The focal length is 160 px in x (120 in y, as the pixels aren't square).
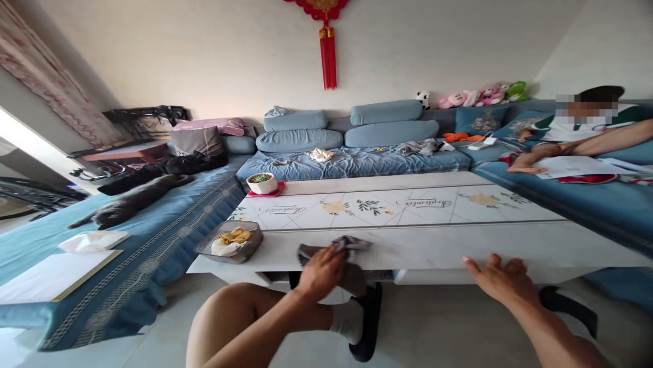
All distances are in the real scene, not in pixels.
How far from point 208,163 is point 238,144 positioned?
1.239ft

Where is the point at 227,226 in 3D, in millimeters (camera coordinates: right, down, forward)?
(-367, 230, 638)

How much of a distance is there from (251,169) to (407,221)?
1194 millimetres

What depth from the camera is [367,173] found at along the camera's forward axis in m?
1.185

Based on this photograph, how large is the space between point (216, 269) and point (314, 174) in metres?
0.902

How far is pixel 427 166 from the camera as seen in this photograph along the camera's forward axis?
3.865 ft

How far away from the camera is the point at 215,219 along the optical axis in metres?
1.018

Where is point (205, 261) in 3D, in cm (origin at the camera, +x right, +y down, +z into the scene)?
(-34.0, 31.0, 47.8)

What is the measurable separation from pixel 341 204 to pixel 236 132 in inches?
59.50

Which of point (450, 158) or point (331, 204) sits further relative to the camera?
point (450, 158)

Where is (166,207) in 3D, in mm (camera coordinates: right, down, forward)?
(-873, 188, 910)

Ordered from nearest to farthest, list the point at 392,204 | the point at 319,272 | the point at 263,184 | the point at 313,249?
the point at 319,272 → the point at 313,249 → the point at 392,204 → the point at 263,184

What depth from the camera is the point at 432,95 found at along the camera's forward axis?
4.951 ft

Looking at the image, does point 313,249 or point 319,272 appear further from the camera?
point 313,249

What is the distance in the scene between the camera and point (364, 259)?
1.435ft

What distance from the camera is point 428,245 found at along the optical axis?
0.475 m

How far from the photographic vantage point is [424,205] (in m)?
0.653

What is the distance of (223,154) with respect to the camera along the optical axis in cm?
152.3

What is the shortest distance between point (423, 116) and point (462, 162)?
0.807 m

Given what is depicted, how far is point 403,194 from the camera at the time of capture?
0.744m

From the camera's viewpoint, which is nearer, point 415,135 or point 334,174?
point 334,174

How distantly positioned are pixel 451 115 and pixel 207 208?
2305 mm

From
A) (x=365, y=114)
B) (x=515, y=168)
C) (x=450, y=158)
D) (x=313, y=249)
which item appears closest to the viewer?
(x=313, y=249)
